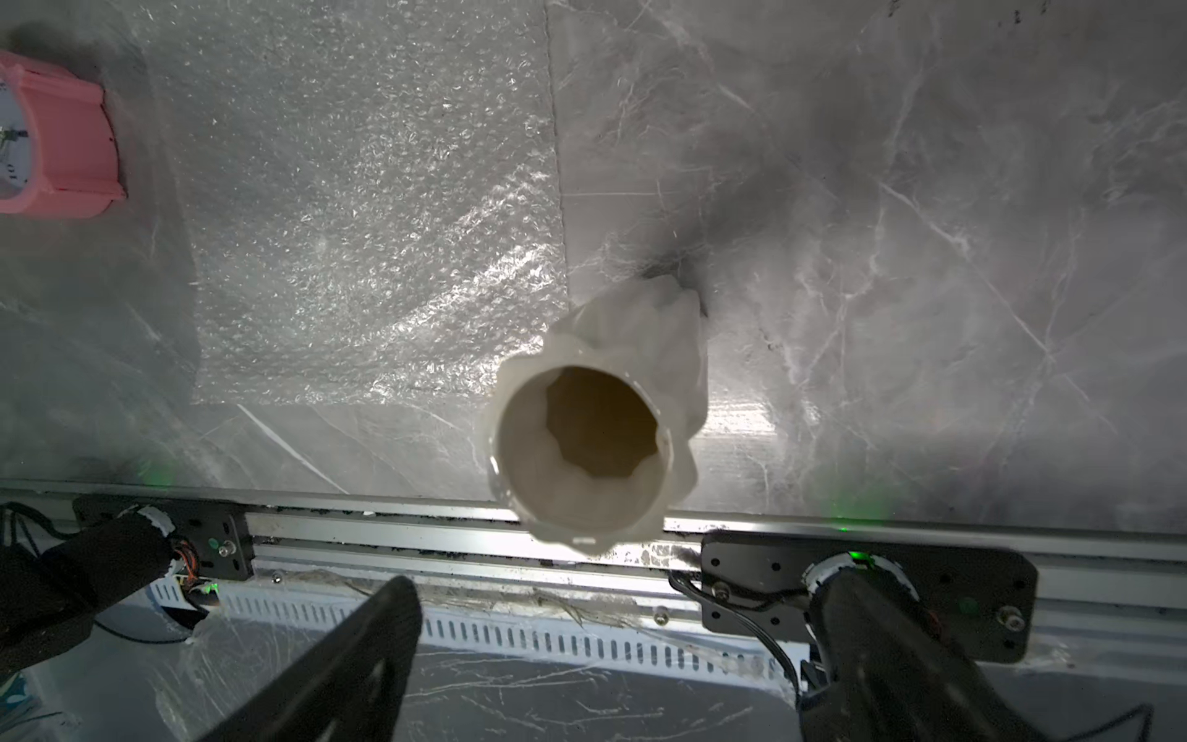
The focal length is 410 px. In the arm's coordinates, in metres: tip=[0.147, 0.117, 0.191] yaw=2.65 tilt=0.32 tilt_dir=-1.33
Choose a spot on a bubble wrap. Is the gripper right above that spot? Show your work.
Bubble wrap: pixel (360, 148)
Where the gripper would land: (674, 378)
Error right in the image ≈ -0.215 m
Error up in the image ≈ 0.139 m
Image right, in the arm's axes = (cos(yaw), sin(yaw)) = (cos(2.65), sin(2.65)) = (-0.882, 0.472)
Image up, in the arm's axes = (-sin(yaw), cos(yaw)) = (-0.472, -0.882)
Move = error right * image right + error up * image up = -0.215 * (-0.882, 0.472) + 0.139 * (-0.472, -0.882) = (0.124, -0.224) m
New position = tip + move = (0.147, 0.117) + (0.124, -0.224) = (0.271, -0.107) m
Length of the move = sqrt(0.124^2 + (-0.224)^2) = 0.256 m
Lined up (within 0.02 m)? 0.256 >= 0.02, so no
